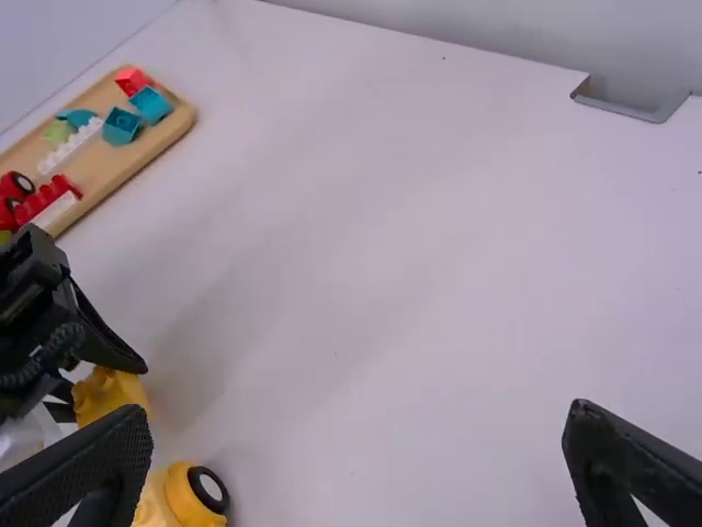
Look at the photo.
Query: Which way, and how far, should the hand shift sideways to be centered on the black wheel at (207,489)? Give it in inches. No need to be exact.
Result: Maybe 3 inches to the left.
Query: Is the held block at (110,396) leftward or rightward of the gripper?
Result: Pretty sure it's left.
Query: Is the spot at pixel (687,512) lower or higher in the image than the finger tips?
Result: In the image, the spot at pixel (687,512) appears lower than the finger tips.
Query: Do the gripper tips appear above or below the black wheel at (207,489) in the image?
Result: In the image, the gripper tips are above the black wheel at (207,489).
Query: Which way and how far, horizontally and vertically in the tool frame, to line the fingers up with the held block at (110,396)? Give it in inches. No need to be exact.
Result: It's 6 inches to the left and 4 inches down.
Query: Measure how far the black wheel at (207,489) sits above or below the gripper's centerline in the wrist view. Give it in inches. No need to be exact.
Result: You need 5 inches down.
